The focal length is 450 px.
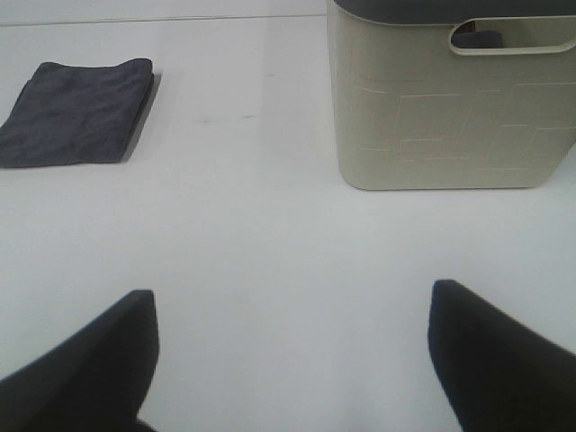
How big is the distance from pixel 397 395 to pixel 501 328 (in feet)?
0.928

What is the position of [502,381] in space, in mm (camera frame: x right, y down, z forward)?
(40, 34, 86)

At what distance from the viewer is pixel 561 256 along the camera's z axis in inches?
16.30

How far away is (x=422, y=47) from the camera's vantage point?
1.082 ft

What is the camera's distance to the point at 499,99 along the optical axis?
0.368 m

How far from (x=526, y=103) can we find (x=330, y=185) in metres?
0.196

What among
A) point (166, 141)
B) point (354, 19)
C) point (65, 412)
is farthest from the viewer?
point (166, 141)

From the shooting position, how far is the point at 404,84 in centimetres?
35.8

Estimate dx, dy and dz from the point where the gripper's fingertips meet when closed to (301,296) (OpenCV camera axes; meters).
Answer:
(0.012, 0.054, 0.278)

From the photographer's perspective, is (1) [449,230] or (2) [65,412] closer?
(2) [65,412]

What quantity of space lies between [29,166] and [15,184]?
0.024m

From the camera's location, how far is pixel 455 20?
0.309m

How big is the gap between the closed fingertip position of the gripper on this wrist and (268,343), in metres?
0.267

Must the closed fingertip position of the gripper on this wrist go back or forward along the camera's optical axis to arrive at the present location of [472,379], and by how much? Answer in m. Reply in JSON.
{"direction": "back", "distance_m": 0.022}

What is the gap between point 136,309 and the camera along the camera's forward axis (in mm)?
104

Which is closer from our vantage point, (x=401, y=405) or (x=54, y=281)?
(x=401, y=405)

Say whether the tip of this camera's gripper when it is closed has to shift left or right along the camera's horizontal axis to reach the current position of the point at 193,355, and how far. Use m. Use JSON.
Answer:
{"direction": "left", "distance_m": 0.078}

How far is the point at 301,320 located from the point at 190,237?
141 millimetres

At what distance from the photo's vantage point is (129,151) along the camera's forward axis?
528 mm

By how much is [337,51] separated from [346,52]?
0.058 ft

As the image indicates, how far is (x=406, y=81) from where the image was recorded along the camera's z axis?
14.01 inches

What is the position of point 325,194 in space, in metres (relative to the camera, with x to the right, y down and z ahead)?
(0.039, -0.006, 0.474)

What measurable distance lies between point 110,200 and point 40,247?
79 mm

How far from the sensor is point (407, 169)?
442 millimetres

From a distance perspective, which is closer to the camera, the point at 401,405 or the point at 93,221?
the point at 401,405

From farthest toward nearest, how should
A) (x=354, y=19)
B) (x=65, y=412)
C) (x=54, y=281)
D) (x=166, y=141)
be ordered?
(x=166, y=141)
(x=54, y=281)
(x=354, y=19)
(x=65, y=412)

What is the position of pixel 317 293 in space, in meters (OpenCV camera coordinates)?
(0.026, 0.083, 0.400)
